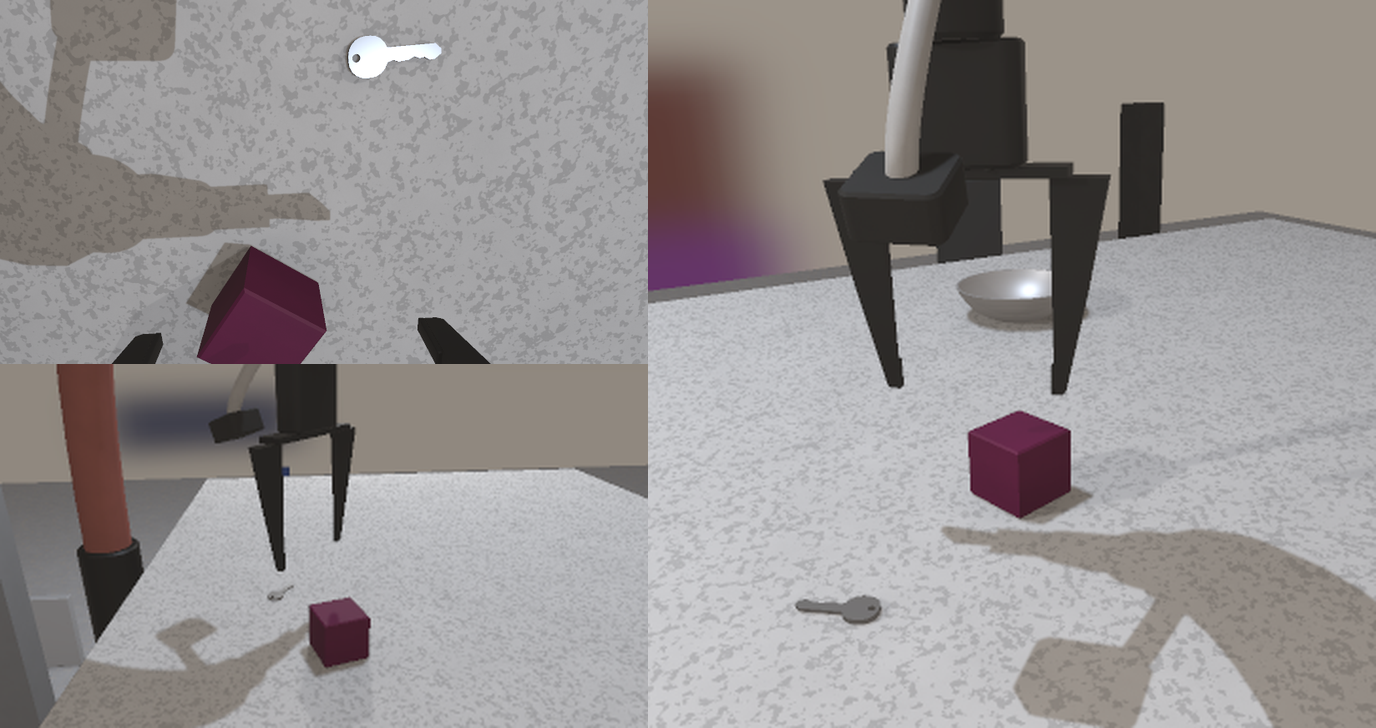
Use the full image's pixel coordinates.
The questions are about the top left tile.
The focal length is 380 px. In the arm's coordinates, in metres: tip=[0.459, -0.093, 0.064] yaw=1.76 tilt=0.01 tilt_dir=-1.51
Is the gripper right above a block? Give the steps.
Block: pixel (263, 321)
Spot straight below the gripper: (286, 225)
Gap right in the picture ≈ -0.014 m
Gap up in the picture ≈ -0.030 m
Picture right, in the arm's axes = (cos(yaw), sin(yaw)) = (cos(1.76), sin(1.76)) = (-0.188, 0.982)
Picture up, in the arm's axes = (-sin(yaw), cos(yaw)) = (-0.982, -0.188)
Move = gap right × picture right + gap up × picture up = -0.014 × (-0.188, 0.982) + (-0.030) × (-0.982, -0.188) = (0.032, -0.008) m
Goal = tip + move = (0.459, -0.093) + (0.032, -0.008) = (0.491, -0.101) m
Distance to move = √(0.032² + (-0.008)²) = 0.033 m
Lined up (within 0.02 m)? 0.033 ≥ 0.02, so no
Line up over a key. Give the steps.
Key: pixel (381, 54)
Spot straight below the gripper: (286, 225)
Gap right in the picture ≈ 0.052 m
Gap up in the picture ≈ 0.091 m
Picture right, in the arm's axes = (cos(yaw), sin(yaw)) = (cos(1.76), sin(1.76)) = (-0.188, 0.982)
Picture up, in the arm's axes = (-sin(yaw), cos(yaw)) = (-0.982, -0.188)
Move = gap right × picture right + gap up × picture up = 0.052 × (-0.188, 0.982) + 0.091 × (-0.982, -0.188) = (-0.099, 0.034) m
Goal = tip + move = (0.459, -0.093) + (-0.099, 0.034) = (0.360, -0.059) m
Distance to move = √((-0.099)² + 0.034²) = 0.105 m
Lined up before the move (within 0.02 m)? 0.105 ≥ 0.02, so no
